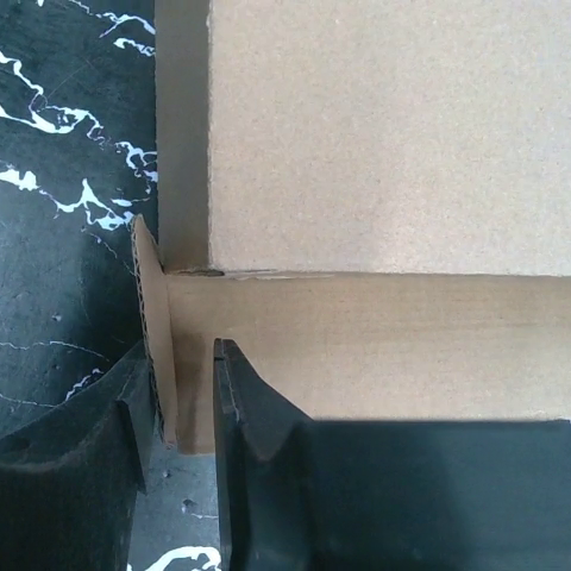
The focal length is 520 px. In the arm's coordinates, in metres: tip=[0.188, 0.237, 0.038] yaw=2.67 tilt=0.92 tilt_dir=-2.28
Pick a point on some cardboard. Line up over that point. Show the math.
Cardboard: at (428, 136)
Going straight down, the gripper lands at: (169, 346)
Error right in the image ≈ 0.051 m
Error up in the image ≈ 0.055 m
Image right, in the arm's axes = (cos(yaw), sin(yaw)) = (cos(2.67), sin(2.67)) = (-0.891, 0.454)
Image up, in the arm's axes = (-sin(yaw), cos(yaw)) = (-0.454, -0.891)
Move = error right · image right + error up · image up = 0.051 · (-0.891, 0.454) + 0.055 · (-0.454, -0.891) = (-0.070, -0.026) m
New position = tip + move = (0.188, 0.237) + (-0.070, -0.026) = (0.118, 0.211) m
Distance to move = √((-0.070)² + (-0.026)²) = 0.075 m
Lined up to begin with (within 0.02 m)? 0.075 ≥ 0.02, so no
